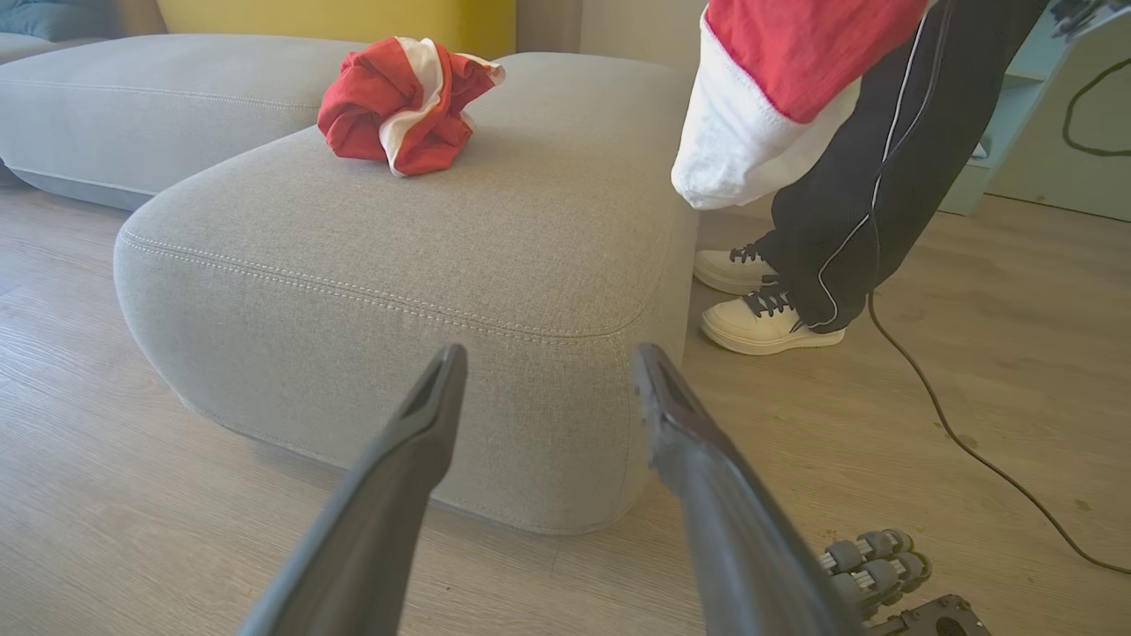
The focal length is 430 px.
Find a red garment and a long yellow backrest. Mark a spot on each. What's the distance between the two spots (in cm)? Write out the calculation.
Red garment: at (406, 85), depth ~ 40.7 cm
Long yellow backrest: at (469, 25), depth ~ 108.0 cm
Gap across the image ~ 50.8 cm
Depth gap = 108.0 - 40.7 = 67.3 cm
Total distance = sqrt(gap across the image**2 + depth gap**2) = sqrt(50.8**2 + 67.3**2) = 84.3 cm
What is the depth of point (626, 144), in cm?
53.1
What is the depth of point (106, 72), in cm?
81.6
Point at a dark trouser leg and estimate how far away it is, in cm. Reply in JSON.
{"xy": [818, 246], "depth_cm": 69.7}
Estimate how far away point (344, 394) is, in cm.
37.0
